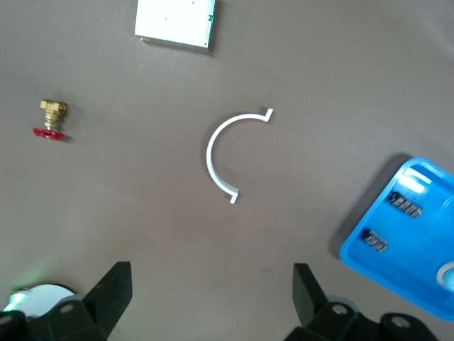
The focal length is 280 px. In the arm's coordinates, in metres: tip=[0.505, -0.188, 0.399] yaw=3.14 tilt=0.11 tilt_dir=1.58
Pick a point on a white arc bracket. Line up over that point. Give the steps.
White arc bracket: at (223, 185)
Where the gripper would land: (223, 165)
Error right in the image ≈ -0.003 m
Error up in the image ≈ -0.037 m
Image right, in the arm's axes = (cos(yaw), sin(yaw)) = (cos(3.14), sin(3.14)) = (-1.000, 0.002)
Image up, in the arm's axes = (-sin(yaw), cos(yaw)) = (-0.002, -1.000)
Move = error right * image right + error up * image up = -0.003 * (-1.000, 0.002) + (-0.037) * (-0.002, -1.000) = (0.003, 0.037) m
Goal = tip + move = (0.505, -0.188) + (0.003, 0.037) = (0.508, -0.151) m
Length of the move = sqrt(0.003^2 + 0.037^2) = 0.037 m
Lined up before moving (within 0.02 m)? 0.037 >= 0.02, so no
